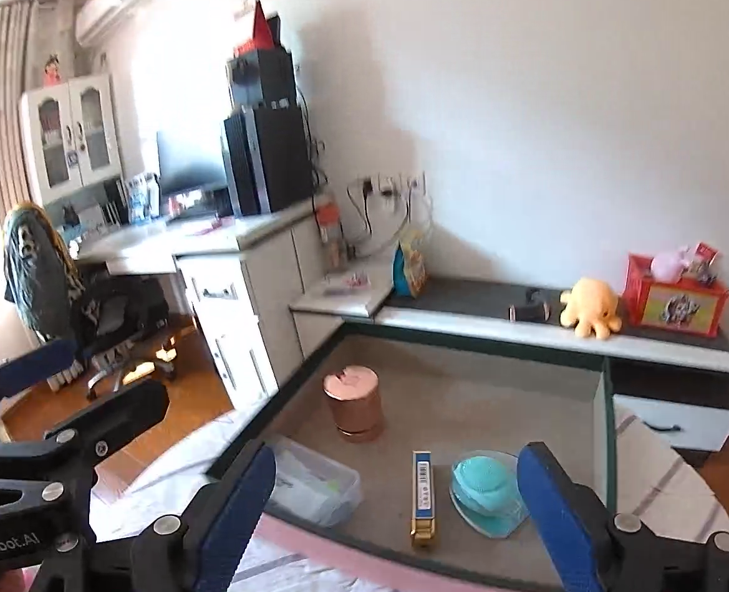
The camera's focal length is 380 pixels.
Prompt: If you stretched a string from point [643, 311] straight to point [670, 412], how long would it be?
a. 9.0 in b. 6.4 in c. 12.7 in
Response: c

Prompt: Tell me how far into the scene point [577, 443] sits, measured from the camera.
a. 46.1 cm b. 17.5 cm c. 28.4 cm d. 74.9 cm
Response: c

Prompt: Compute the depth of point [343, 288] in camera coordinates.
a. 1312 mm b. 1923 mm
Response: a

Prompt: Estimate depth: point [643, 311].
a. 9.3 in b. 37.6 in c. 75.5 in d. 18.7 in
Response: b

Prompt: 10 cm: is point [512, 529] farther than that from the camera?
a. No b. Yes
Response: b

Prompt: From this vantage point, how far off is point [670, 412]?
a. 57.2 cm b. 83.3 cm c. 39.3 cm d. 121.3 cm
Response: b

